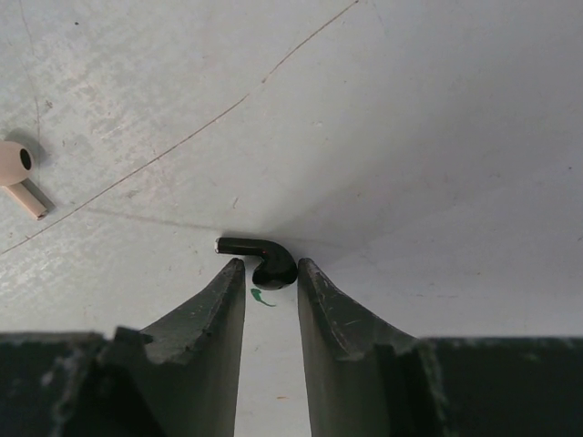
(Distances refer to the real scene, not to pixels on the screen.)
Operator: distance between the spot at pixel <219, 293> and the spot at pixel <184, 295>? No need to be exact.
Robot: 65 mm or so.
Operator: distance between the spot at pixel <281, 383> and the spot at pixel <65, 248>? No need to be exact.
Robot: 114 mm or so.
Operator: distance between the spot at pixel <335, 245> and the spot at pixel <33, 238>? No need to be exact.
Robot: 120 mm or so.
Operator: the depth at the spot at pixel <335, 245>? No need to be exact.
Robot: Maybe 147 mm.
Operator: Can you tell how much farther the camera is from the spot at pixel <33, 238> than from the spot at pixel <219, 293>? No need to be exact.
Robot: By about 48 mm.
